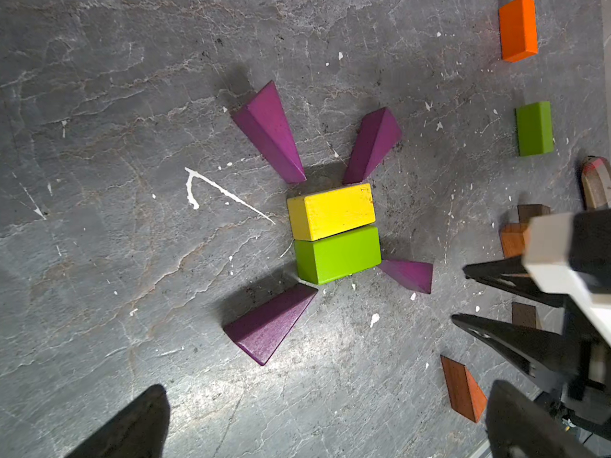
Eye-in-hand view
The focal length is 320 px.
Is the point at <252, 223> nearer to the camera than the point at <118, 360>, or the other way round? Return JSON. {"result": "point at <118, 360>"}
please estimate depth for the point at <198, 322>
[centimeters] Return JSON. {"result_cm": 21.3}
Is the distance from the camera to the point at <148, 15> greater than the distance to the point at <425, 434>? Return JSON. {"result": false}
Need depth of the point at <523, 24> from the camera. [centimeters] Return JSON. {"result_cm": 35.5}
